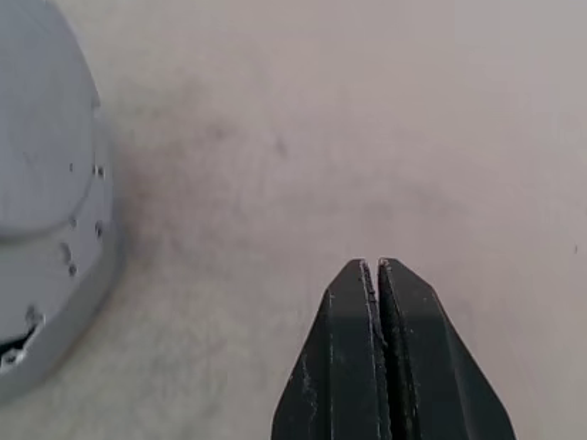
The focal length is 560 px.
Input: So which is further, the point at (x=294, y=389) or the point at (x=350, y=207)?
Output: The point at (x=350, y=207).
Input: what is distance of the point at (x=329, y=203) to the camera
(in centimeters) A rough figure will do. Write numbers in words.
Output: Nineteen centimetres.
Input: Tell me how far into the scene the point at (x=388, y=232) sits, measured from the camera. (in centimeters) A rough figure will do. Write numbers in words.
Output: Nineteen centimetres.
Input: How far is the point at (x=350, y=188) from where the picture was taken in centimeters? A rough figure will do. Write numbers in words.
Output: Twenty centimetres.
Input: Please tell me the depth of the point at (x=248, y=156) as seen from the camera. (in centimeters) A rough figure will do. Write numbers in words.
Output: Twenty centimetres.
